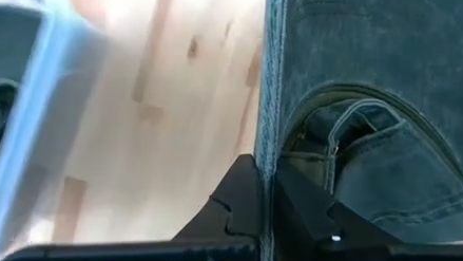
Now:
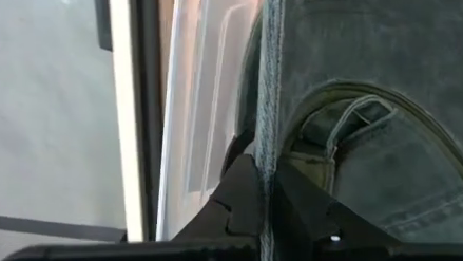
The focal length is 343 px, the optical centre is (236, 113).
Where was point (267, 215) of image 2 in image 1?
on the gripper
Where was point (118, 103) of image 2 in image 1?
out of view
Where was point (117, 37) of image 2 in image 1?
out of view
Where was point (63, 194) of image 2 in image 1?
out of view
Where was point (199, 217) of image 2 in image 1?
on the gripper
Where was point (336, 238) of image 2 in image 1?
on the gripper
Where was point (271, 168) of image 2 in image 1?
on the gripper
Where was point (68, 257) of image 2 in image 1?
on the gripper
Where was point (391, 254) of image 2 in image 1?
on the gripper
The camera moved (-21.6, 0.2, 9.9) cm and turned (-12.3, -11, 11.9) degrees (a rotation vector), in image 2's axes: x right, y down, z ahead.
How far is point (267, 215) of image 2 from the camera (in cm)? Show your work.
In image 1: it moves with the camera, so can't triangulate
Depth ≈ 9.3 cm
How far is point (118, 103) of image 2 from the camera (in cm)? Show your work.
In image 1: out of view, so can't triangulate
Depth ≈ 30.9 cm
